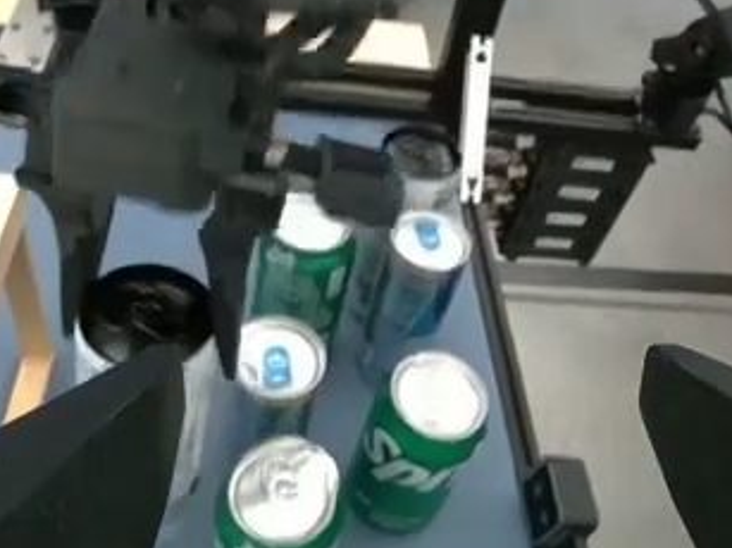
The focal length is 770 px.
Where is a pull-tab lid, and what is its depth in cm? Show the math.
Location: (149, 310)
Edge pixels: (78, 320), (209, 303)
Size in pixels = √((209 - 78)² + (320 - 303)²) = 132 px
Actual size ≈ 5.3 cm
Depth = focal length · actual size / size in pixels = 770 · 5.3 / 132 = 30.9 cm
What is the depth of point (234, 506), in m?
0.366
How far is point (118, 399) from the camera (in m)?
0.086
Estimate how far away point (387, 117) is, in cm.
79.8
